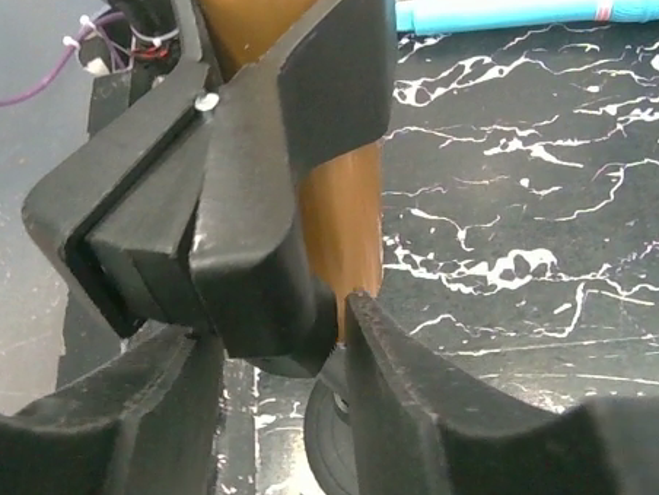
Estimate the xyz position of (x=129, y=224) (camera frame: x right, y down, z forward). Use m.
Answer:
(-0.027, -0.003, 0.075)

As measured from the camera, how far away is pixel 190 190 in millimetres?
76

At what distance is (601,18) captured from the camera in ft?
1.393

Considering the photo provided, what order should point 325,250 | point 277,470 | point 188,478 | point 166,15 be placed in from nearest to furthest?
1. point 188,478
2. point 325,250
3. point 277,470
4. point 166,15

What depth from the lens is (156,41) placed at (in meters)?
0.511

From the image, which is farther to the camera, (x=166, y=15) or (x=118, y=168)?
(x=166, y=15)

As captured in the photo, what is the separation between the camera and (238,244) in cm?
6.7

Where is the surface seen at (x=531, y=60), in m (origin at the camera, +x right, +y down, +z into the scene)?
(0.153, -0.142, 0.439)

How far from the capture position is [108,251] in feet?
0.244

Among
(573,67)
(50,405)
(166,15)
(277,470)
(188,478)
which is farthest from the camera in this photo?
(166,15)

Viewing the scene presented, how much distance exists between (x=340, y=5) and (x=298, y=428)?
1.027 feet

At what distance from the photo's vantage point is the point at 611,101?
1.355ft

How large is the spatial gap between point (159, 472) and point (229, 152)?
1.70 inches

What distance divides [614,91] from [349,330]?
371mm

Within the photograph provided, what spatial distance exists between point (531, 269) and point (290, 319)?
33.0 cm

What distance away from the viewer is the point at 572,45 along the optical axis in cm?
43.8

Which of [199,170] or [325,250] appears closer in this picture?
[199,170]

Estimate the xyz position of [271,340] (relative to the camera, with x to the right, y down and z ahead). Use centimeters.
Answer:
(-0.8, 1.3, 7.9)

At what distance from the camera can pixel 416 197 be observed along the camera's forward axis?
413 mm

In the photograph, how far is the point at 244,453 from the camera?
1.215ft

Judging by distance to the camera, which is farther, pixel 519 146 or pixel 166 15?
pixel 166 15

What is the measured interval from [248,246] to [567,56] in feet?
1.434

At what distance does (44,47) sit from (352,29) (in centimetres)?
57.8
